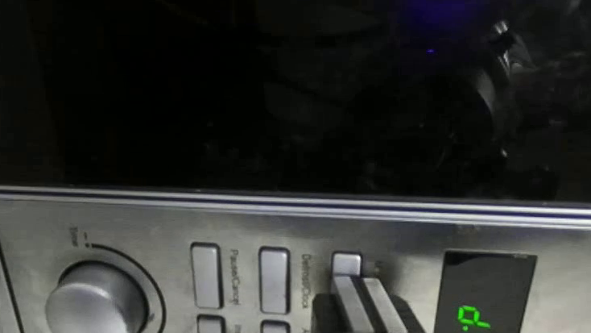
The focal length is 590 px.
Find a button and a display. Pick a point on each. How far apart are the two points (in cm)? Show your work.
Button: at (346, 264), depth ≈ 17.3 cm
Display: at (485, 286), depth ≈ 16.6 cm
Difference across the image ≈ 3.9 cm
Depth difference = 17.3 - 16.6 = 0.7 cm
Distance = √(difference across the image² + depth difference²) = √(3.9² + 0.7²) = 4.0 cm
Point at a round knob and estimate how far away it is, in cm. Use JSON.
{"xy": [96, 311], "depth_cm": 18.8}
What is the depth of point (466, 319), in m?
0.172
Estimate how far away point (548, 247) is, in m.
0.157
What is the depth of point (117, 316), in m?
0.186
